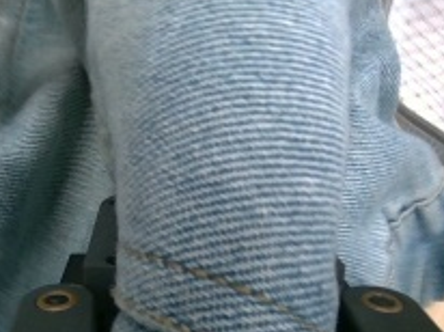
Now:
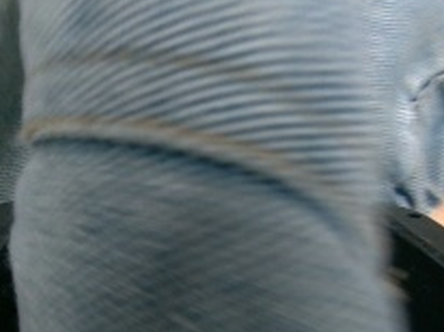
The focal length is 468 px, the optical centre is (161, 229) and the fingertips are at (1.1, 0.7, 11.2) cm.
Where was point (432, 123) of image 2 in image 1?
[407, 243]
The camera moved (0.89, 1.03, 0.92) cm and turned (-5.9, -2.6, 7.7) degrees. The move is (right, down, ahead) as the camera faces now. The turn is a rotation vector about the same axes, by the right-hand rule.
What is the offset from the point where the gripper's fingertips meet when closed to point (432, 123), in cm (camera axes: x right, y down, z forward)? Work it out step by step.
Same point in image 1: (407, 243)
Lens distortion: small
Without the rotation = (407, 243) rotated by (5.9, 2.6, -7.7) degrees = (433, 159)
Parallax in y = 159 − 123 = 36 px
Pixels from centre = 159 − 229 = -70 px
Depth = (focal length × move down − pixels from centre × move ahead) / parallax = (468 × 1.03 − (-70) × 0.92) / 36 = (482.04 − (-64.4)) / 36 = 546.44 / 36 = 15.2 cm
Right of the camera = (x − centre x) × depth / focal length = (432 − 161) × 15.2 / 468 = 8.8 cm
Down from the camera = (y − centre y) × depth / focal length = (123 − 229) × 15.2 / 468 = -3.4 cm
Offset = (right, down, depth) − fingertips = (8.8, -3.4, 15.2) − (1.1, 0.7, 11.2) = (7.7, -4.1, 4.0) cm
Would closing now pinch that exact spot? no
